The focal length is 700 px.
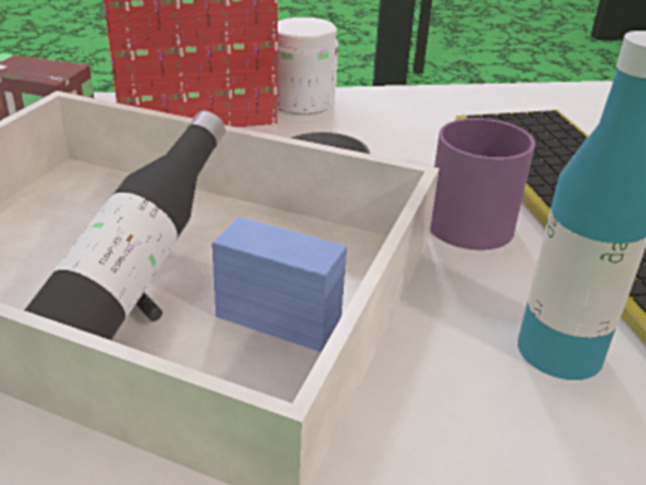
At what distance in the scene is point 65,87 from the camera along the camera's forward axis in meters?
0.73

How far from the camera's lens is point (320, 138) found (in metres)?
0.73

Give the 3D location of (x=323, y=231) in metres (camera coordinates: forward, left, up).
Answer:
(0.638, 0.000, 0.010)

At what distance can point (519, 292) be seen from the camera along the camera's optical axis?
582 mm

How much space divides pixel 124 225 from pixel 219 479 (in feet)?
0.61

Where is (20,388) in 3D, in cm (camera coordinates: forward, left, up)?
(45.0, 19.9, -9.6)

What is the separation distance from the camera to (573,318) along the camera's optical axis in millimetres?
473

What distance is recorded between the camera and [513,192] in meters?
0.60

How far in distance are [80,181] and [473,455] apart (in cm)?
46.4

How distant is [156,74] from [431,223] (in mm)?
348

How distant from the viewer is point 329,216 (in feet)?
2.13

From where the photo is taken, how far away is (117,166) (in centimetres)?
71.5

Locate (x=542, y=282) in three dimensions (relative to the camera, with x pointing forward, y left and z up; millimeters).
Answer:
(481, -146, -26)

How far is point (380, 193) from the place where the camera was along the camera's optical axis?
0.62 metres

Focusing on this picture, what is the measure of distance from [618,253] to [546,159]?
0.32 meters

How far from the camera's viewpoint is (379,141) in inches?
31.62
